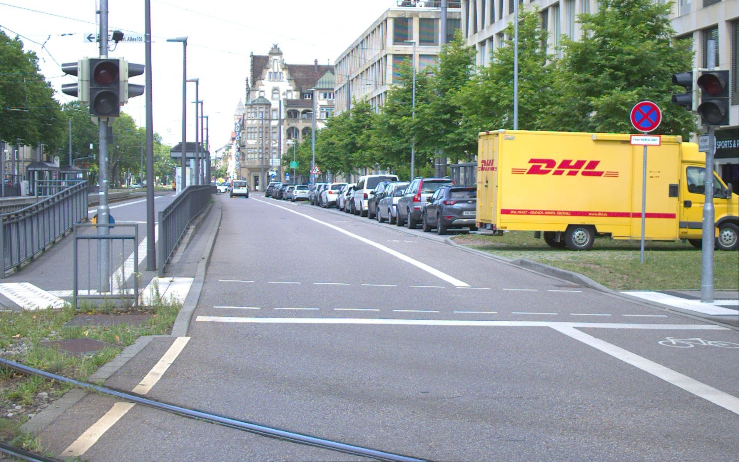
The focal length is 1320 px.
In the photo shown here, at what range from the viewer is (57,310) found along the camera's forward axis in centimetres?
1368

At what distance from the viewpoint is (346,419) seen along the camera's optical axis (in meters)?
7.78

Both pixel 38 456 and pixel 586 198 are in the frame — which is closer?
pixel 38 456

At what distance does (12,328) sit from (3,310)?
150 centimetres

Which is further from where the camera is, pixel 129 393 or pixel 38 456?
pixel 129 393

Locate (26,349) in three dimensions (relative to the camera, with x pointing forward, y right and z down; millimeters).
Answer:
(10678, -2758, 987)

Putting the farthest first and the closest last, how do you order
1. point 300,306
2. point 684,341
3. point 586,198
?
point 586,198 > point 300,306 > point 684,341

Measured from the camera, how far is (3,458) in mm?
6688

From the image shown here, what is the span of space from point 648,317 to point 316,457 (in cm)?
786

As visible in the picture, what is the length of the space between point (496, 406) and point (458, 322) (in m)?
4.50

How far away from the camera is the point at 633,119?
102 feet

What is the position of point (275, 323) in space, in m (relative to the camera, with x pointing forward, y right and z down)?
(12.43, -0.86, 0.91)

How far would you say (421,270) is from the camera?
64.9 ft

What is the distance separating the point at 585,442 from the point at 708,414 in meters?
1.25

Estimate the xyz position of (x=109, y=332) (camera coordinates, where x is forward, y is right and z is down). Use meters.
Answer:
(11.58, -2.26, 0.92)

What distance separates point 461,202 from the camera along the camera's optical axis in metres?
39.4

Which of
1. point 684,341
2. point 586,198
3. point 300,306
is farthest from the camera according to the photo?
point 586,198

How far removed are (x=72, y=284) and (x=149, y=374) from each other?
7297mm

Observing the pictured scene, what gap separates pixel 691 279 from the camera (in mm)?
19500

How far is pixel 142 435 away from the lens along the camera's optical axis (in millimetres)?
7318

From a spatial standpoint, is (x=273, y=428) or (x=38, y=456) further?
(x=273, y=428)

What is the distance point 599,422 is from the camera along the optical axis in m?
7.87

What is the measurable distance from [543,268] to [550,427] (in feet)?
44.7
